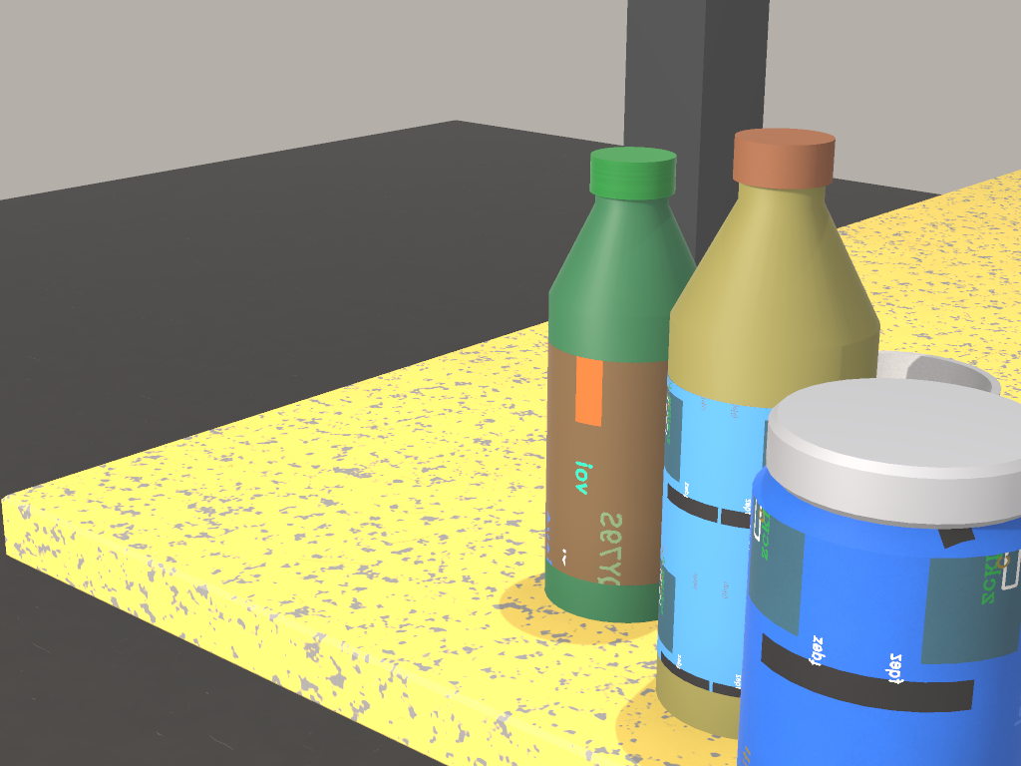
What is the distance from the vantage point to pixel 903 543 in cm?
38.5

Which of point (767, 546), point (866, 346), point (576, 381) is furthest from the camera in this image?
point (576, 381)

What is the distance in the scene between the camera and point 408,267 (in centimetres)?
454.7

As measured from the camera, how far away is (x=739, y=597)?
52.3 cm

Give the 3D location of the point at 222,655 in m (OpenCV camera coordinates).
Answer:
(-0.110, 0.104, 0.647)

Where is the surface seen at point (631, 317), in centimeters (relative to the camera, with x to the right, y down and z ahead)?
(4.2, -2.2, 58.0)

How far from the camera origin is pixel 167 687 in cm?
232.4

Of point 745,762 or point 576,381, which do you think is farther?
point 576,381

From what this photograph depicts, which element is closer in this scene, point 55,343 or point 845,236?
point 845,236

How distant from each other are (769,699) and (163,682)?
202.4cm

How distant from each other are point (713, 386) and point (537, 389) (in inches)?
14.45

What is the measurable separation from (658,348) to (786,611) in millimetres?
192

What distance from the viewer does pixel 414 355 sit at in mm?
3792

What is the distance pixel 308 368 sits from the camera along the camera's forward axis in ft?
12.13

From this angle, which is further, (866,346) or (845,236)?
(845,236)

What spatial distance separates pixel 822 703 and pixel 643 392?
0.660 feet

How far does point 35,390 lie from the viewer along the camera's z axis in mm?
3539

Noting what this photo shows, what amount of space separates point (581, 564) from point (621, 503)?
1.16 inches

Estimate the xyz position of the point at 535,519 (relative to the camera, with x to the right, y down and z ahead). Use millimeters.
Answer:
(11, 57, 708)

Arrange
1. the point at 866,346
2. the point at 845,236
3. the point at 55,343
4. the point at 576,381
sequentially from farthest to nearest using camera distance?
the point at 55,343
the point at 845,236
the point at 576,381
the point at 866,346

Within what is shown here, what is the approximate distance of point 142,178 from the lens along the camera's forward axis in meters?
5.68

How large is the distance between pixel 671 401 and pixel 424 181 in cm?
519.2

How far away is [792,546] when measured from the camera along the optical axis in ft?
1.31
